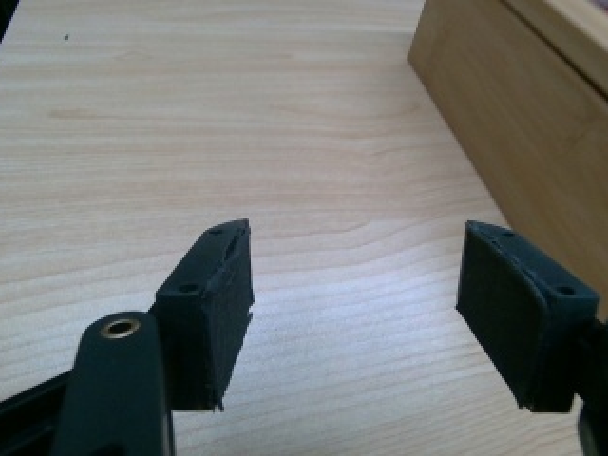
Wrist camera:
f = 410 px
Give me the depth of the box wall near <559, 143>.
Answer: 174 millimeters from the camera.
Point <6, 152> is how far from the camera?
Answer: That's 205 millimeters.
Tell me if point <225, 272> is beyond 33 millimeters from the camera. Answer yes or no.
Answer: Yes.
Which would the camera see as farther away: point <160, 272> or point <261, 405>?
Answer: Point <160, 272>, by depth.
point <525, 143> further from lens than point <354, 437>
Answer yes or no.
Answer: Yes.
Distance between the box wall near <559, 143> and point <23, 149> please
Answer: The distance is about 252 millimeters.
